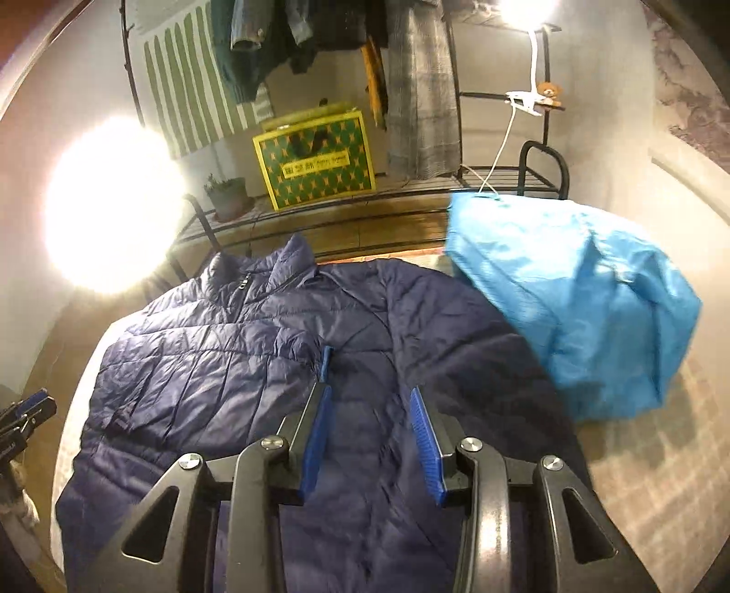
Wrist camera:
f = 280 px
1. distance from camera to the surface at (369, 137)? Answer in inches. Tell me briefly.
Depth: 28.0 inches.
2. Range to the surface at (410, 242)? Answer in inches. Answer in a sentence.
It's about 39.7 inches away.
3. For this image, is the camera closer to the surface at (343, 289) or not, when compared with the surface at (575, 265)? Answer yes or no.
No.
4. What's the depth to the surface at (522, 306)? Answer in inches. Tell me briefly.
Estimated at 8.2 inches.
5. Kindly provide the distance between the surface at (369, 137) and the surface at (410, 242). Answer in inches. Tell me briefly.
Estimated: 16.7 inches.
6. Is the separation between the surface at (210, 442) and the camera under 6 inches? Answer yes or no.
No.
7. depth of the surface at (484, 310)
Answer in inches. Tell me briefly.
8.6 inches, roughly.
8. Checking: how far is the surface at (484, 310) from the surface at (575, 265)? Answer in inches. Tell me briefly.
Straight line: 4.1 inches.
